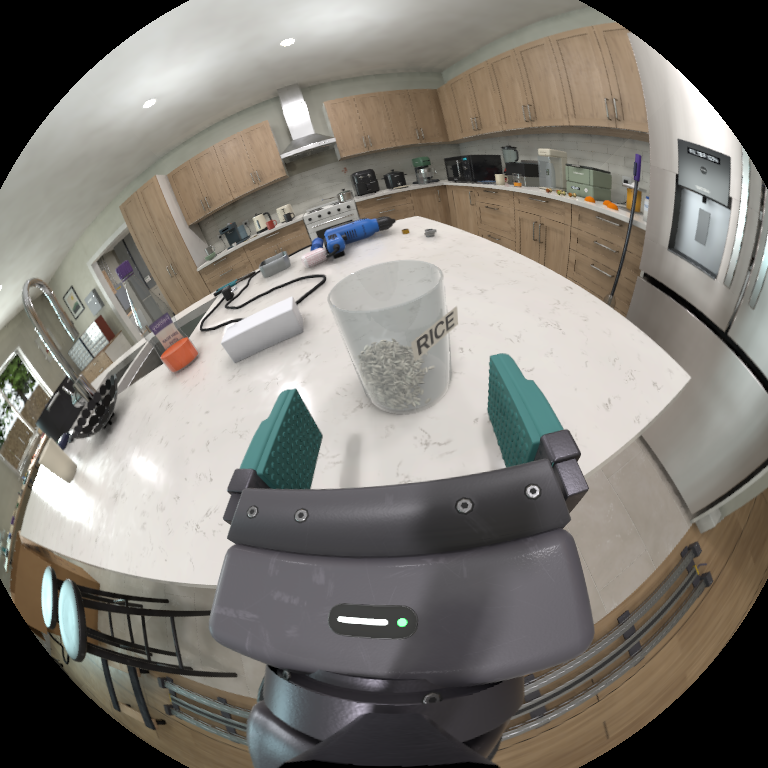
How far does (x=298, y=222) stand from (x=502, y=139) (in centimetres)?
235.7

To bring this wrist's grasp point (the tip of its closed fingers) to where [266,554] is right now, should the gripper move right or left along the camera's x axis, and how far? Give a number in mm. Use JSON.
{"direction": "left", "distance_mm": 37}

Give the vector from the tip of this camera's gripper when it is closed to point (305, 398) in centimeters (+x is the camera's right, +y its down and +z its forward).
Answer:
(-8.7, 0.6, 12.7)

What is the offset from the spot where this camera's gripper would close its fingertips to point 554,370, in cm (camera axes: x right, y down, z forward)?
(15.4, -2.1, 7.7)

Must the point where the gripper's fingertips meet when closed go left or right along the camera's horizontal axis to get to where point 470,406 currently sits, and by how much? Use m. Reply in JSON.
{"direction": "right", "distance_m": 0.065}

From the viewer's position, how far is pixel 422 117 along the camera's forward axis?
1798mm

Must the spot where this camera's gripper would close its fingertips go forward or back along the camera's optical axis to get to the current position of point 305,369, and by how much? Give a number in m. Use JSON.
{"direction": "forward", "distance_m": 0.162}

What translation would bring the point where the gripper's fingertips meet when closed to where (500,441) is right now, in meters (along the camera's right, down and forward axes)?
(0.049, 0.019, -0.019)

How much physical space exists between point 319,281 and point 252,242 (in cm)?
246.6

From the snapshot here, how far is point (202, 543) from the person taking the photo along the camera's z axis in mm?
160

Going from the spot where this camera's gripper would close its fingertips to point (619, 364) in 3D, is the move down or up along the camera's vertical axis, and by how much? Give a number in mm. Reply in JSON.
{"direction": "up", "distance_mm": 29}

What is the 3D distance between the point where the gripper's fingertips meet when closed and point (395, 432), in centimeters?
8.1

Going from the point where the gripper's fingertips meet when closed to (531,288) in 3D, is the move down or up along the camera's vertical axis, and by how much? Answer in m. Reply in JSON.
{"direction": "up", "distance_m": 0.145}

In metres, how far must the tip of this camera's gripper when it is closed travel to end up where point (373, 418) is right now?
0.094

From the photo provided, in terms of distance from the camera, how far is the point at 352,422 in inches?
8.78

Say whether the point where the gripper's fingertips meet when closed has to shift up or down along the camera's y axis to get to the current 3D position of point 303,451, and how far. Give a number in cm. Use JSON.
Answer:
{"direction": "down", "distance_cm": 2.5}

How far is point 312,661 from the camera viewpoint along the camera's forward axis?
3.0 cm

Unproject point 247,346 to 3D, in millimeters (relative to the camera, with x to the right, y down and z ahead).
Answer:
(-198, -54, 338)

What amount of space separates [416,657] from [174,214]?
338.1 centimetres

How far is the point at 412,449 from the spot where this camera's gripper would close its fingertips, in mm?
75
